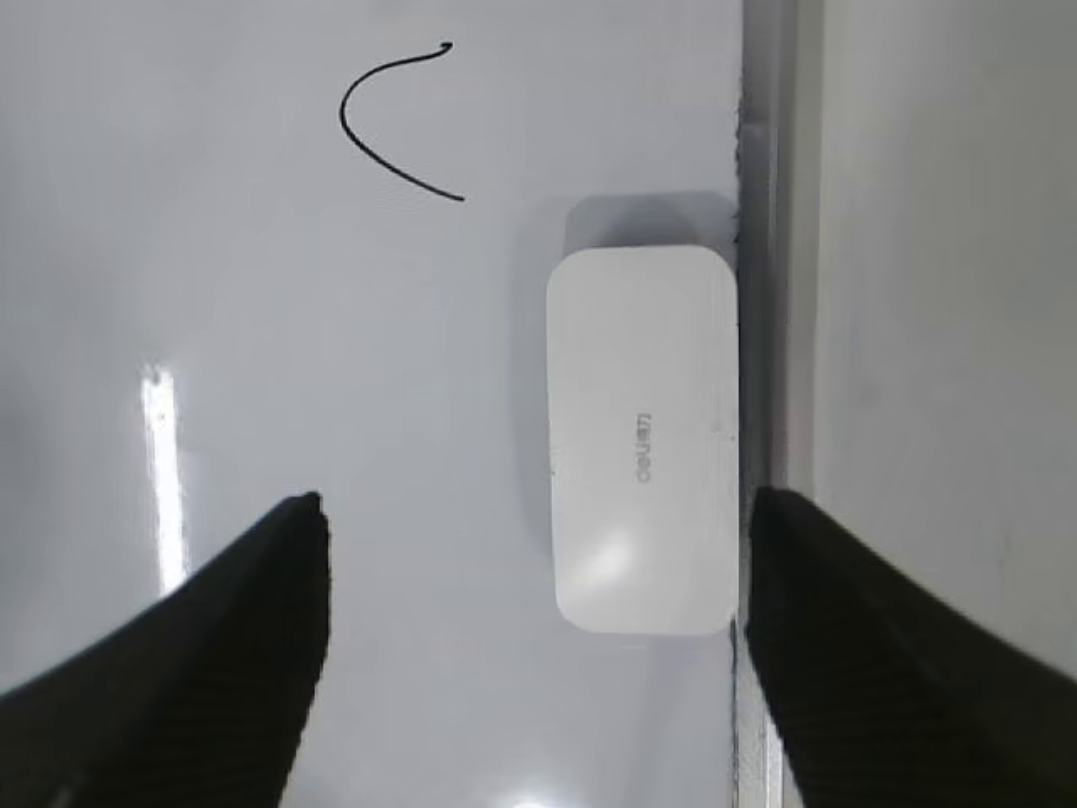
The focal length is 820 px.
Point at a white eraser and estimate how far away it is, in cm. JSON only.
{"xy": [641, 318], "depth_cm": 29.5}
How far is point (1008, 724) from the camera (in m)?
0.066
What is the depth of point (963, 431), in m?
0.295
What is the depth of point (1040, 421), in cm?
29.1
